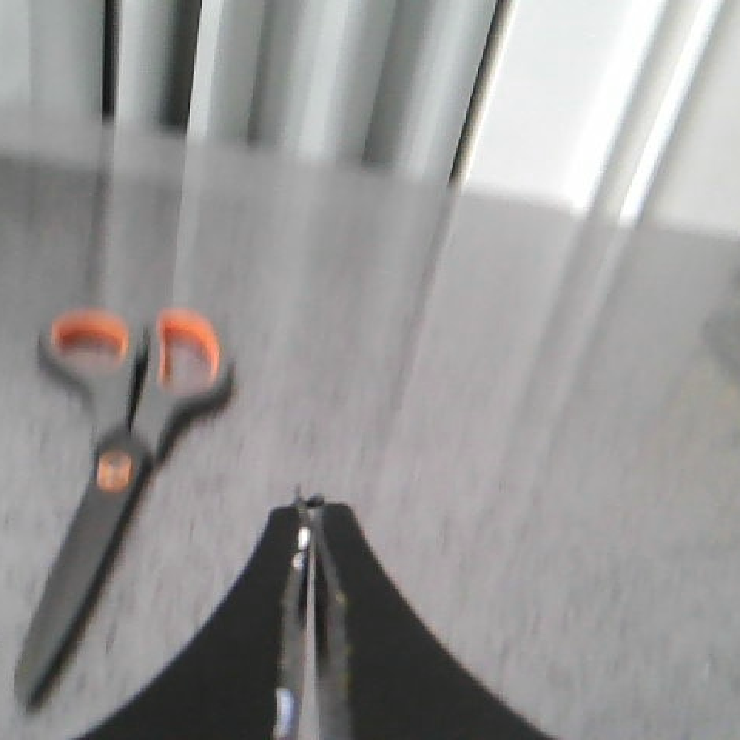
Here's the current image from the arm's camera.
How far would my fingertips travel in a straight line to get to the scissors located at (145, 396) (cm)? Just the number.
Answer:
18.1
